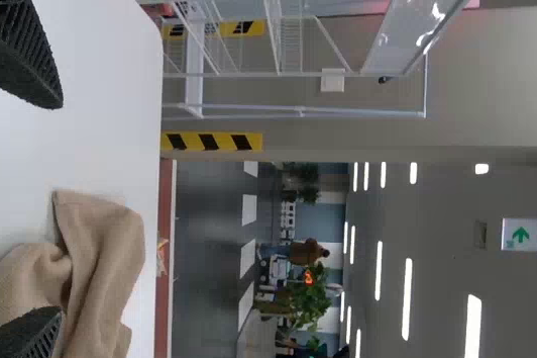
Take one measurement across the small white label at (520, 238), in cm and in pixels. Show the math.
Physical size ≈ 22.5 cm
Endpoints: (520, 218), (520, 251)
Size in the image = 251 − 218 = 33 px
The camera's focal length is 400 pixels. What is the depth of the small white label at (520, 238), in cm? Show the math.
Distance from the camera = focal length × physical size ÷ size in the image = 400 × 22.5 ÷ 33 = 272.7 cm
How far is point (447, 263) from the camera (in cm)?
453.7
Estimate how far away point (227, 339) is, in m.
5.851
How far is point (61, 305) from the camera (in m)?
0.390
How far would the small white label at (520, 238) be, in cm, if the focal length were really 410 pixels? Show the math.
Distance from the camera = focal length × physical size ÷ size in the image = 410 × 22.5 ÷ 33 = 279.5 cm
